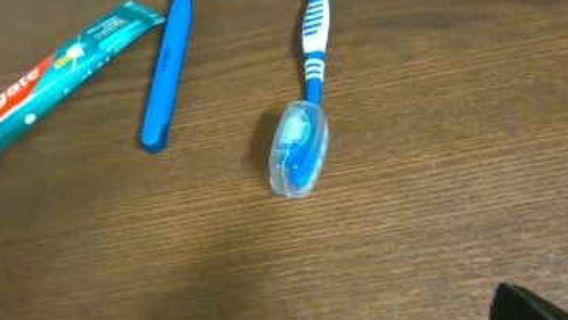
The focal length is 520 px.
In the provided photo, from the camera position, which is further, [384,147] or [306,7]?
[306,7]

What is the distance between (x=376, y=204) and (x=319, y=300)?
45mm

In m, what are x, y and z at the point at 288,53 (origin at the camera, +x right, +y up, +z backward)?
(0.002, 0.054, -0.260)

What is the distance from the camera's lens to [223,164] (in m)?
0.231

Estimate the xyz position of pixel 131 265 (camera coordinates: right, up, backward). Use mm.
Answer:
(-63, -43, -210)

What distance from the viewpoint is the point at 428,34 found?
26.0 cm

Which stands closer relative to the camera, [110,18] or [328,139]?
[328,139]

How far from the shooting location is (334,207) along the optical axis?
21.7 cm

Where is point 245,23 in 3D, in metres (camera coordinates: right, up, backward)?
(-0.021, 0.074, -0.273)

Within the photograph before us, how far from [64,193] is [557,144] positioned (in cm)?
21.3

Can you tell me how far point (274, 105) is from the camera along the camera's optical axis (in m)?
0.245

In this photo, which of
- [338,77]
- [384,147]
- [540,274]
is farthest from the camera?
[338,77]

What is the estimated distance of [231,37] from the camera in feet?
0.882

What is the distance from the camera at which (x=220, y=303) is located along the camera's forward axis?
200mm

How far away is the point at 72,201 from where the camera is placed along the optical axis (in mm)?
226

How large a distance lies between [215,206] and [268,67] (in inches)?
3.06

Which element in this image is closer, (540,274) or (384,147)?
(540,274)

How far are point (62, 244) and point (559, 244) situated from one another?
196 millimetres

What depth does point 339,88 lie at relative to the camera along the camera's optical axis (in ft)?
0.811

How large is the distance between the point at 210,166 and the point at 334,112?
2.44 inches

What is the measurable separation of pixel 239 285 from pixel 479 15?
0.175 meters

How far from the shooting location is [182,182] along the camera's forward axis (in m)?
0.228

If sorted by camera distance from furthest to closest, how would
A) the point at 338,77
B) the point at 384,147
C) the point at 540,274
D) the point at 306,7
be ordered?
the point at 306,7, the point at 338,77, the point at 384,147, the point at 540,274
